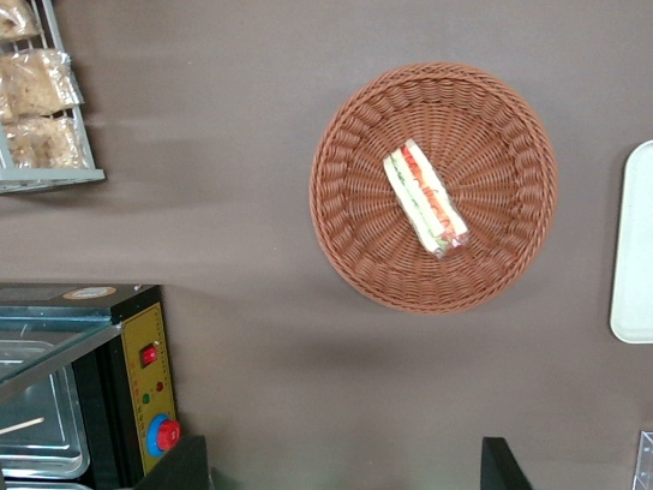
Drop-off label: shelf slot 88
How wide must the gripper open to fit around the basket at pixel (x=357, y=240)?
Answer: 29.1 centimetres
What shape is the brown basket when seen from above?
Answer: The brown basket is round.
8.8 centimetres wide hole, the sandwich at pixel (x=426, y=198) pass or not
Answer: yes
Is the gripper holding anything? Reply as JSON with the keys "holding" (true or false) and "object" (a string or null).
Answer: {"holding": false, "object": null}
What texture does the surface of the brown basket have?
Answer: A woven wicker texture
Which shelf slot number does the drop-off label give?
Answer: The label gives shelf slot 88.
